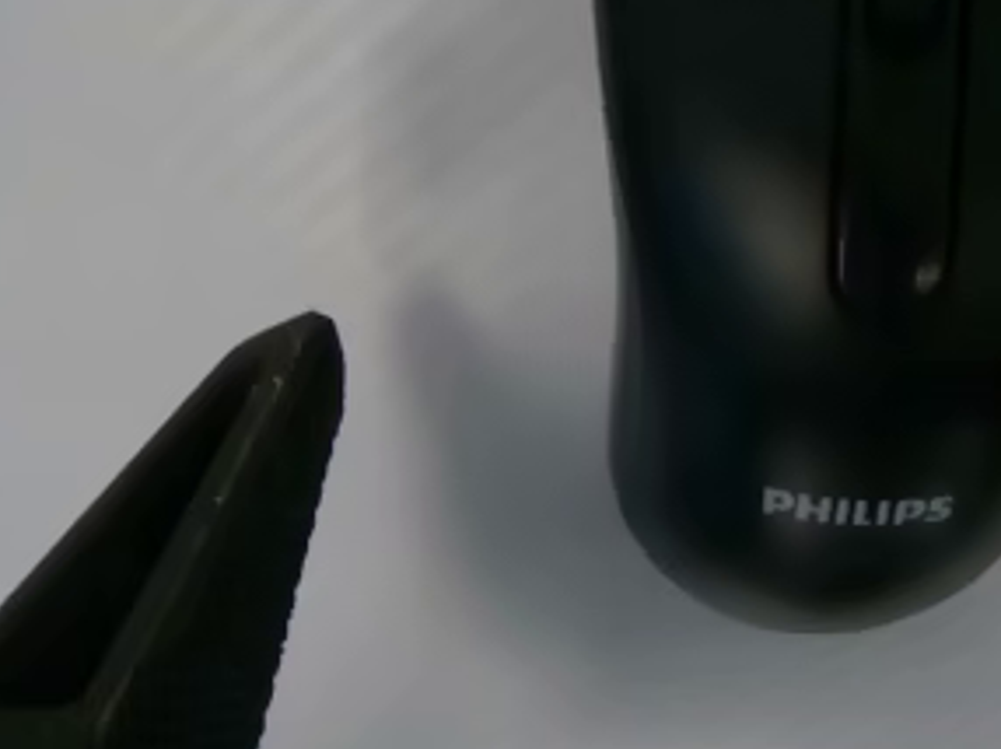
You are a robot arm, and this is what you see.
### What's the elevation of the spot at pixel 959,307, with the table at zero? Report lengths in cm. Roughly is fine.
4 centimeters

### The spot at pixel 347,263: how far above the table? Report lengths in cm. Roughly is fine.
0 centimeters

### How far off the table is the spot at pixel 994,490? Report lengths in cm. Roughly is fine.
3 centimeters

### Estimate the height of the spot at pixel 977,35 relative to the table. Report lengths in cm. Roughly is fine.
3 centimeters

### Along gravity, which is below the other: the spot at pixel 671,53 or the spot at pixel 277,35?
the spot at pixel 277,35

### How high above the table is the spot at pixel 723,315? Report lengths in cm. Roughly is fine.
3 centimeters

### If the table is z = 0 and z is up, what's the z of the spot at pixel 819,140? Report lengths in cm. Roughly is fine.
3 centimeters

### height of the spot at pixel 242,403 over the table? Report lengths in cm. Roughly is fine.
5 centimeters

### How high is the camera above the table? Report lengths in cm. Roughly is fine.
14 centimeters

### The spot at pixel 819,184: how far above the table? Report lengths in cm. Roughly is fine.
3 centimeters

